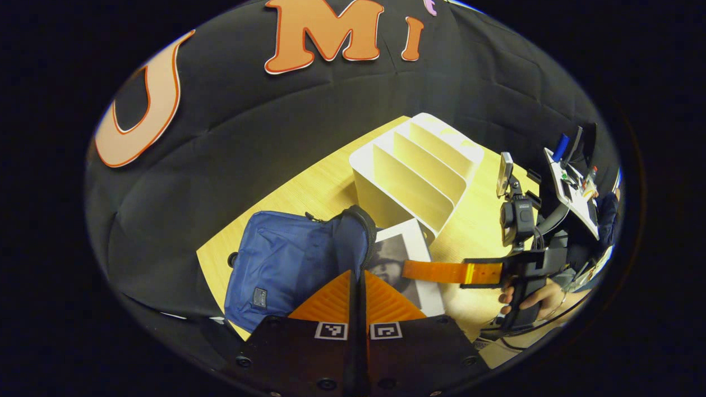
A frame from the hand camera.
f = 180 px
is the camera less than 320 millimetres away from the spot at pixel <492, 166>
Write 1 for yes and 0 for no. 0
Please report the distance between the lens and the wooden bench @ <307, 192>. 545 millimetres
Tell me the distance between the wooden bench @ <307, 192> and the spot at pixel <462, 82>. 981 millimetres
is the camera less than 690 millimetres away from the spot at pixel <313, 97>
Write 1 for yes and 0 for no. 1
